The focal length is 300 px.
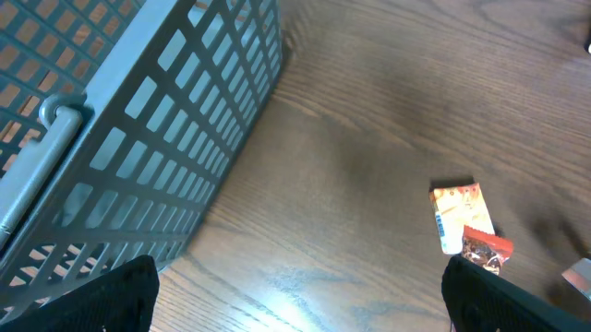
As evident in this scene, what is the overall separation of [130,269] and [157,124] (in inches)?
5.45

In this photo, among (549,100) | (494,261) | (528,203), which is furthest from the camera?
(549,100)

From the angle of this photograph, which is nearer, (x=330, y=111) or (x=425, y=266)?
(x=425, y=266)

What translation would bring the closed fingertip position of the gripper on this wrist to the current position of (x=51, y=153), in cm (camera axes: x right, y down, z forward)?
(-10.2, -3.9, 2.8)

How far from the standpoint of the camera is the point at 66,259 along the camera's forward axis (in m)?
0.19

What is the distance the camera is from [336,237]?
0.37 metres

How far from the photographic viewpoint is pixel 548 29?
0.42 meters

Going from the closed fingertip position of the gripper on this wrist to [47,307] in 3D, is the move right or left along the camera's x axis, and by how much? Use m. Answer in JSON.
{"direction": "left", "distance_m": 0.053}

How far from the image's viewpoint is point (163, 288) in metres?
0.38

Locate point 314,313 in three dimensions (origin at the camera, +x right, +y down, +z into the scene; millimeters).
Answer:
(20, 174, 353)

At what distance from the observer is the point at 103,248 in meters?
0.21

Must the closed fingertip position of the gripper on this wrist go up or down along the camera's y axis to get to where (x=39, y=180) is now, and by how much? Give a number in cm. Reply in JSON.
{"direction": "up", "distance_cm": 2.8}

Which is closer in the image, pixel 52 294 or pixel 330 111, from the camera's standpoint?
pixel 52 294

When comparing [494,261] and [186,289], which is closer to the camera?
[494,261]

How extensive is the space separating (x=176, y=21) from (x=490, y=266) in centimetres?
38.2

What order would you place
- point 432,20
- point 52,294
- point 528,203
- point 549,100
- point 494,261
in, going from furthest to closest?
point 432,20
point 549,100
point 528,203
point 494,261
point 52,294

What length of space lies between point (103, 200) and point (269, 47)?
230 millimetres

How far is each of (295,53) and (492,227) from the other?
1.138 feet

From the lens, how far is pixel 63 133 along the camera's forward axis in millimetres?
126

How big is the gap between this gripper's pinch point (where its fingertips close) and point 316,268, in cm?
28.7

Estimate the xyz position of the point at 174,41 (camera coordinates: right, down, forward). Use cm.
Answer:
(-7.7, -7.8, 18.5)

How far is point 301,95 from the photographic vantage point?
43.1 cm

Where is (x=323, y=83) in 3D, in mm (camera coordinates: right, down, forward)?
(38, -120, 432)

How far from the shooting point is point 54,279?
6.94 inches

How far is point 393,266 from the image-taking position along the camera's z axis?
1.172ft

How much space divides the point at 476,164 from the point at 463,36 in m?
0.19

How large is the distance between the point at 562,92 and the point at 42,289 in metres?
0.57
